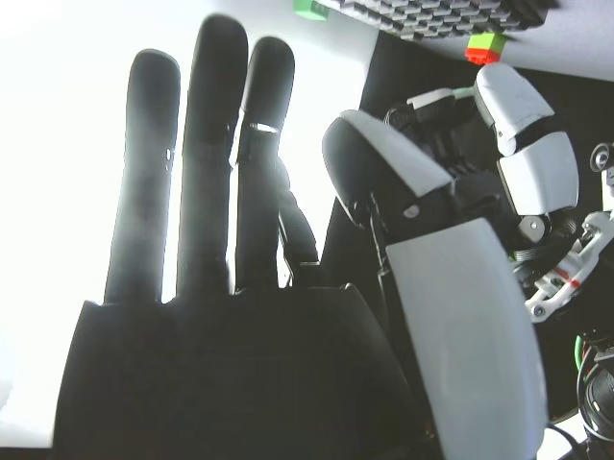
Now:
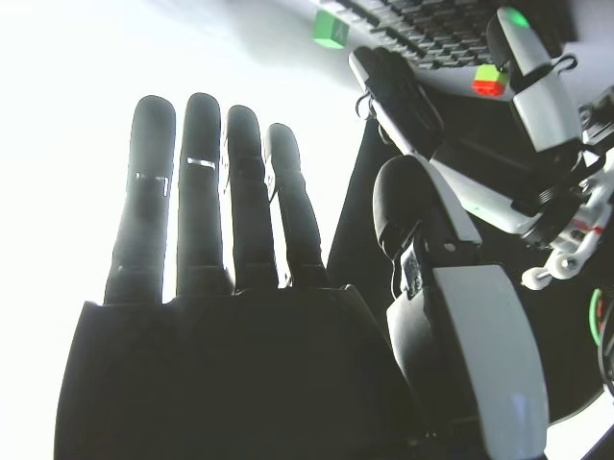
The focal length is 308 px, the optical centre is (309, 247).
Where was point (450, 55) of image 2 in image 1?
[426, 26]
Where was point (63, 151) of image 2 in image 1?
[57, 137]
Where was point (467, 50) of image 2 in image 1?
[442, 21]
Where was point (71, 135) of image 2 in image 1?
[62, 122]
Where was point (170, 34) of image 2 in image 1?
[148, 15]
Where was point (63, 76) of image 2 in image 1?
[49, 65]
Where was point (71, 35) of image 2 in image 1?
[52, 24]
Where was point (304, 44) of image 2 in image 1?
[288, 15]
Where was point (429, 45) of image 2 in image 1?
[403, 18]
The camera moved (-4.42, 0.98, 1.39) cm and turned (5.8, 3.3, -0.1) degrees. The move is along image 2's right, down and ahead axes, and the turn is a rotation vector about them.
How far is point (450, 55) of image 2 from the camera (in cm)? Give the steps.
Match in image 1: (426, 26)
Lens distortion: too large to triangulate
Estimated depth ≈ 29.4 cm
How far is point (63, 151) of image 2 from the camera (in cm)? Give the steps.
Match in image 1: (57, 137)
Lens distortion: too large to triangulate
Estimated depth ≈ 31.2 cm
